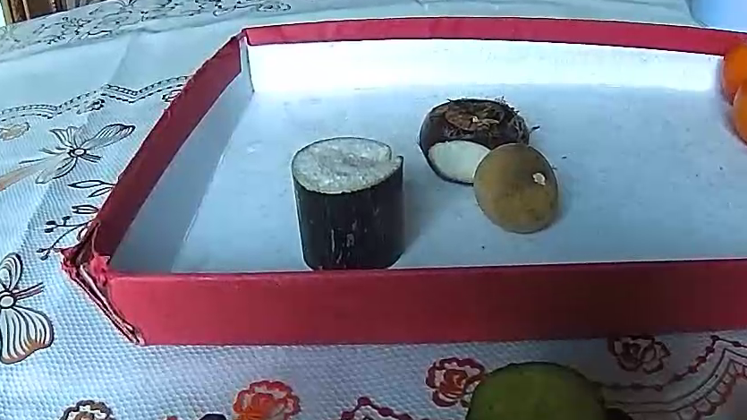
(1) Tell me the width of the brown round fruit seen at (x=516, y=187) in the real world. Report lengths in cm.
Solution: 2.8 cm
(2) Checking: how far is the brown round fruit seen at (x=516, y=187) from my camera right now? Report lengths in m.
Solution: 0.217 m
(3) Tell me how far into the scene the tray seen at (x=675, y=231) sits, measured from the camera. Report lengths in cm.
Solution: 22.9 cm
